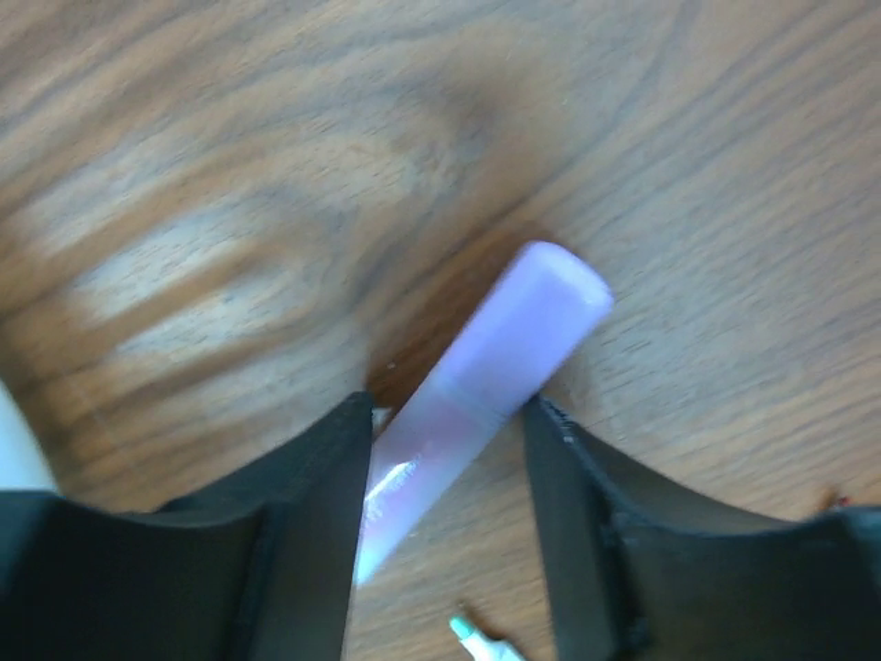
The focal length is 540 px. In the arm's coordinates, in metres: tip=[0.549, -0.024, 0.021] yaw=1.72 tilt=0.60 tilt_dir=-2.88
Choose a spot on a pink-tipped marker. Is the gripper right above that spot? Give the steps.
Pink-tipped marker: pixel (548, 299)
Where the gripper would land: (446, 404)
Gap right in the picture ≈ 0.025 m
Gap up in the picture ≈ 0.033 m
Picture right, in the arm's axes = (cos(yaw), sin(yaw)) = (cos(1.72), sin(1.72)) = (-0.149, 0.989)
Picture up, in the arm's axes = (-sin(yaw), cos(yaw)) = (-0.989, -0.149)
Move = gap right × picture right + gap up × picture up = 0.025 × (-0.149, 0.989) + 0.033 × (-0.989, -0.149) = (-0.036, 0.020) m
Target = tip + move = (0.549, -0.024) + (-0.036, 0.020) = (0.513, -0.004) m
Length of the move = √((-0.036)² + 0.020²) = 0.041 m
Lined up (within 0.02 m)? 0.041 ≥ 0.02, so no
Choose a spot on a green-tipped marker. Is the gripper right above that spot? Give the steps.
Green-tipped marker: pixel (475, 641)
Where the gripper would land: (446, 404)
Gap right in the picture ≈ 0.009 m
Gap up in the picture ≈ -0.086 m
Picture right, in the arm's axes = (cos(yaw), sin(yaw)) = (cos(1.72), sin(1.72)) = (-0.149, 0.989)
Picture up, in the arm's axes = (-sin(yaw), cos(yaw)) = (-0.989, -0.149)
Move = gap right × picture right + gap up × picture up = 0.009 × (-0.149, 0.989) + (-0.086) × (-0.989, -0.149) = (0.084, 0.022) m
Target = tip + move = (0.549, -0.024) + (0.084, 0.022) = (0.633, -0.002) m
Length of the move = √(0.084² + 0.022²) = 0.087 m
Lined up (within 0.02 m)? 0.087 ≥ 0.02, so no
